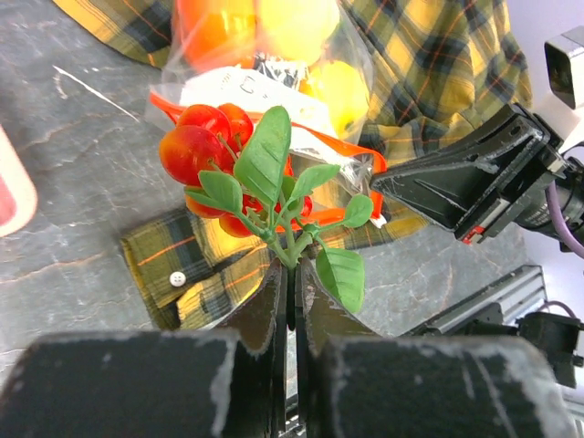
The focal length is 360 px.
**Question:** I want to know how far the spot at pixel (14, 189) is from the camera. Reply in plain English.
**Answer:** In camera coordinates, the spot at pixel (14, 189) has a depth of 18.4 cm.

**Question:** Could you estimate how far the spot at pixel (158, 194) is from the camera? Reply in plain English.
**Answer:** The distance from the camera to the spot at pixel (158, 194) is 30.7 cm.

**Question:** From the camera, how far is the spot at pixel (9, 248)? Reply in plain English.
**Answer:** The spot at pixel (9, 248) is at a depth of 24.5 cm.

**Question:** the spot at pixel (179, 168) further from lens than the spot at pixel (540, 241)
**Answer:** no

**Question:** The spot at pixel (394, 139): how much farther than the spot at pixel (214, 39)? Reply in plain English.
**Answer:** Subtracting the depth of the spot at pixel (214, 39) from that of the spot at pixel (394, 139) gives 18.0 cm.

**Question:** Checking: how far is the spot at pixel (9, 248) from the spot at pixel (158, 194)? Reply in plain English.
**Answer:** The real-world distance between the spot at pixel (9, 248) and the spot at pixel (158, 194) is approximately 10.9 cm.

